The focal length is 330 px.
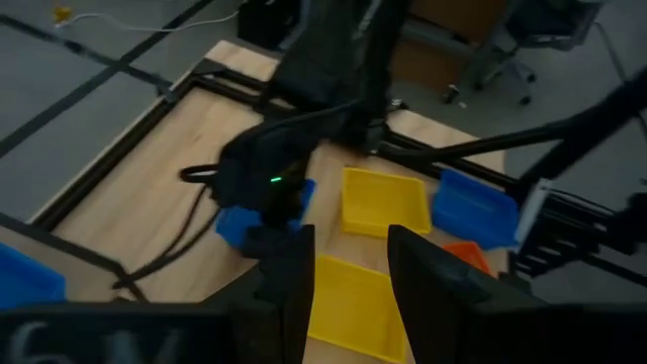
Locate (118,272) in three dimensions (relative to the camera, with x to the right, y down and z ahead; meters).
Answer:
(-0.200, 0.085, 0.313)

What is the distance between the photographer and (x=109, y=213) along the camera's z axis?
51.3 centimetres

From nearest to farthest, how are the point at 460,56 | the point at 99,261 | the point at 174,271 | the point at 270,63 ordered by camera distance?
the point at 99,261 → the point at 174,271 → the point at 270,63 → the point at 460,56

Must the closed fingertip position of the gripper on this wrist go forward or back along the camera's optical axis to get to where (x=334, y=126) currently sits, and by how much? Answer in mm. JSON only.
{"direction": "forward", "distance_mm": 221}

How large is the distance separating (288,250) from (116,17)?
8.840 feet

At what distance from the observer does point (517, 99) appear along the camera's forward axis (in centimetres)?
251.7

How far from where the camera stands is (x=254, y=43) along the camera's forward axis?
2.300m

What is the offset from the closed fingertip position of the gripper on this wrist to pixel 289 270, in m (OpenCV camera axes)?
(-0.018, 0.000, -0.037)

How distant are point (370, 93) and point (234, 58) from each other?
39.5 centimetres

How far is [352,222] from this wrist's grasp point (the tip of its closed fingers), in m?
0.450

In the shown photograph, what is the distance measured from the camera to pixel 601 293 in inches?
65.60

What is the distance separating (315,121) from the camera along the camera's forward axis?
321 mm

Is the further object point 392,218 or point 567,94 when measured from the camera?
point 567,94

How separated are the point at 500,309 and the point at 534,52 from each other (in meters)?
3.796

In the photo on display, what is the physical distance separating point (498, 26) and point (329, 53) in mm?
2178

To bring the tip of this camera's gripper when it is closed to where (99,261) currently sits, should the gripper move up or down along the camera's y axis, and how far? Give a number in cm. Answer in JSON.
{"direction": "down", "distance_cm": 5.2}

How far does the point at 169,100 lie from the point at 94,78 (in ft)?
5.049

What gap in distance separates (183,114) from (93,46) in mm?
1805

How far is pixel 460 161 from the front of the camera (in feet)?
2.356

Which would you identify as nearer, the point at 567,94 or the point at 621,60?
the point at 567,94

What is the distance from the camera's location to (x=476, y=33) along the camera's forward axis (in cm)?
207.2

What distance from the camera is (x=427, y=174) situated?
69.9 cm

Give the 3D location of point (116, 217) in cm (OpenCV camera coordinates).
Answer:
(-32.9, 5.2, 51.1)

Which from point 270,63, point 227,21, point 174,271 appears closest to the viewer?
point 174,271

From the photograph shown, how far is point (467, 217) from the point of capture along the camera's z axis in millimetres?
627

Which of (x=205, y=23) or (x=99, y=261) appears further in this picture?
(x=205, y=23)

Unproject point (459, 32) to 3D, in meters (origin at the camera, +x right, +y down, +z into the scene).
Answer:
(0.856, -0.973, 2.080)
